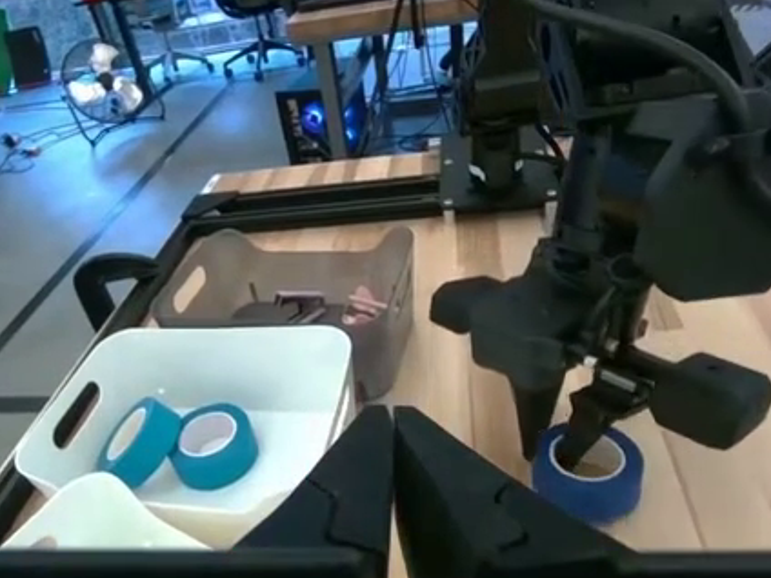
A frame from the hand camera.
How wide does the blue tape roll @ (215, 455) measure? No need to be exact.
58 mm.
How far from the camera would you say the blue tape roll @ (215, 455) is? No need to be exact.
395 mm.
